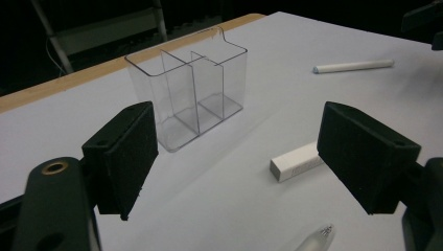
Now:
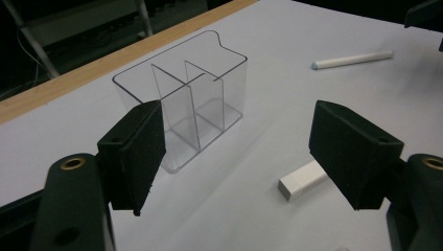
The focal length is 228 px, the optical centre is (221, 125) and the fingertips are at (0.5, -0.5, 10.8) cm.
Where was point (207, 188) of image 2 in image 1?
[202, 167]
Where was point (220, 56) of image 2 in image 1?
[223, 48]
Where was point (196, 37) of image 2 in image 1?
[203, 32]
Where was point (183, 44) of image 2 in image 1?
[190, 37]
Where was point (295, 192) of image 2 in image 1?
[284, 171]
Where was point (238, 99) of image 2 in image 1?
[239, 95]
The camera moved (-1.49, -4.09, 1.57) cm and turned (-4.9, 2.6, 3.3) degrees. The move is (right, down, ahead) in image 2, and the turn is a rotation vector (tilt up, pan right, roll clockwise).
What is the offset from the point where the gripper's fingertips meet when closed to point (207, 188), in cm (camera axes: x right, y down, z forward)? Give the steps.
Match in image 1: (202, 167)
Lens distortion: small
Corrected for the turn = (202, 167) rotated by (4.9, -2.6, -3.3) degrees = (194, 149)
Disparity in y = 149 - 188 = -39 px
Pixels from centre = 149 - 125 = 24 px
Depth = (focal length · move down - pixels from centre · move ahead) / disparity = (228 · (-4.09) - 24 · 1.57) / (-39) = (-932.52 - 37.68) / (-39) = -970.2 / (-39) = 24.9 cm
Right of the camera = (x - centre x) · depth / focal length = (207 - 221) · 24.9 / 228 = -1.5 cm
Down from the camera = (y - centre y) · depth / focal length = (188 - 125) · 24.9 / 228 = 6.9 cm
From the fingertips = (right, down, depth) - fingertips = (-1.5, 6.9, 24.9) - (0.5, -0.5, 10.8) = (-2.0, 7.4, 14.1) cm
Between the fingers? no
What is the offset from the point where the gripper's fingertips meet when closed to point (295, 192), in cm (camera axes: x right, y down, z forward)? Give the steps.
Match in image 1: (284, 171)
Lens distortion: small
Corrected for the turn = (284, 171) rotated by (4.9, -2.6, -3.3) degrees = (274, 147)
Disparity in y = 147 - 192 = -45 px
Pixels from centre = 147 - 125 = 22 px
Depth = (focal length · move down - pixels from centre · move ahead) / disparity = (228 · (-4.09) - 22 · 1.57) / (-45) = (-932.52 - 34.54) / (-45) = -967.06 / (-45) = 21.5 cm
Right of the camera = (x - centre x) · depth / focal length = (295 - 221) · 21.5 / 228 = 7.0 cm
Down from the camera = (y - centre y) · depth / focal length = (192 - 125) · 21.5 / 228 = 6.3 cm
From the fingertips = (right, down, depth) - fingertips = (7.0, 6.3, 21.5) - (0.5, -0.5, 10.8) = (6.5, 6.8, 10.7) cm
Between the fingers? no
